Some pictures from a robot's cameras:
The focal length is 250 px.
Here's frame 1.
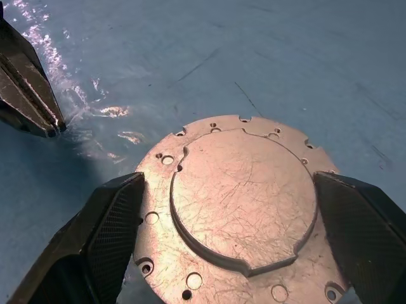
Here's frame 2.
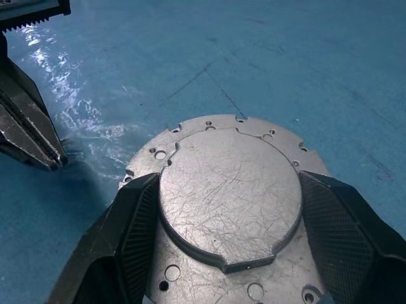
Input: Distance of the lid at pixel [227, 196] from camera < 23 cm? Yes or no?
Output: Yes.
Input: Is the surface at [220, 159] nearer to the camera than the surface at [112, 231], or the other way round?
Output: The surface at [112, 231].
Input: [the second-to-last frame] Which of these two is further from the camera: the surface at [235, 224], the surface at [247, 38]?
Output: The surface at [247, 38].
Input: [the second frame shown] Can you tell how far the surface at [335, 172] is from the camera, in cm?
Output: About 15.3 cm.
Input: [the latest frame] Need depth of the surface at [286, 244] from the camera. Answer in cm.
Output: About 8.6 cm.
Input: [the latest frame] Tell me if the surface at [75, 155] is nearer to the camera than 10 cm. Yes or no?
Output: No.
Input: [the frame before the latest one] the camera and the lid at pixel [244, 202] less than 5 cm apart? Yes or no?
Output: No.
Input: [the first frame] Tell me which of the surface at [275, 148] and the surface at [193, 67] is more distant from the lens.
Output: The surface at [193, 67].
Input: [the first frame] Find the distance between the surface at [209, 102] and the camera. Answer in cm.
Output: About 18.8 cm.
